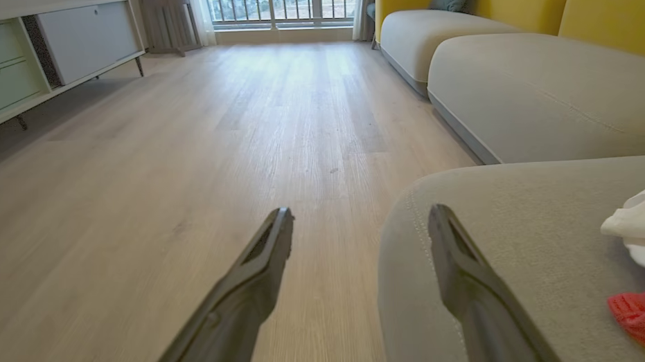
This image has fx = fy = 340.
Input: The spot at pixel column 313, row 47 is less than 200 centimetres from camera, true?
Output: no
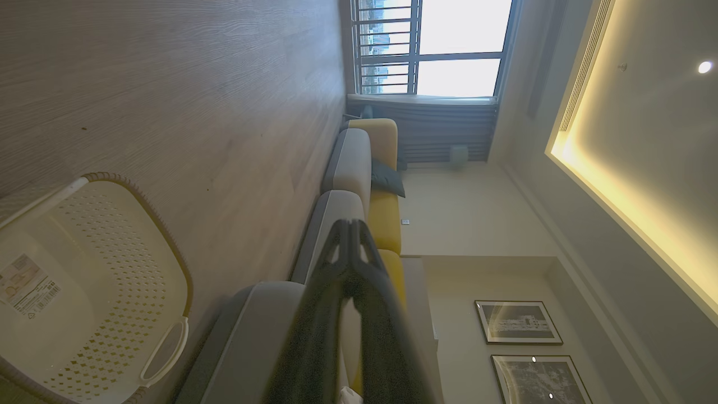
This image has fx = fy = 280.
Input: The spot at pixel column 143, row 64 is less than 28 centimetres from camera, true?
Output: no
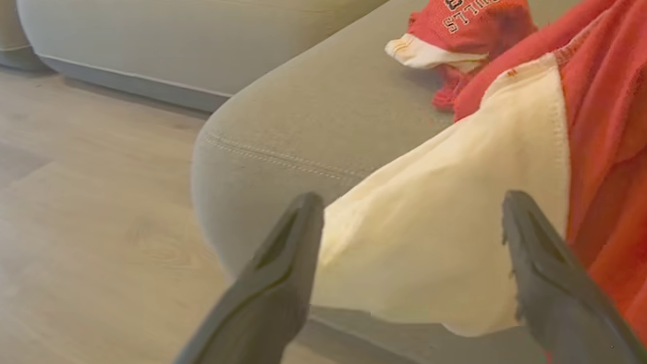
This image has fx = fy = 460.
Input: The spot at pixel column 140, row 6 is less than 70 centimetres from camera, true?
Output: no
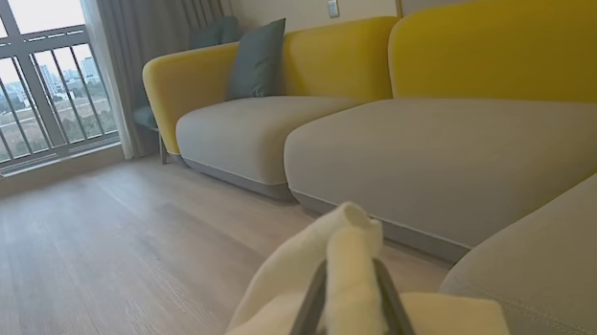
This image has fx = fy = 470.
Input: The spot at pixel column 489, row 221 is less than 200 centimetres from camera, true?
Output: yes
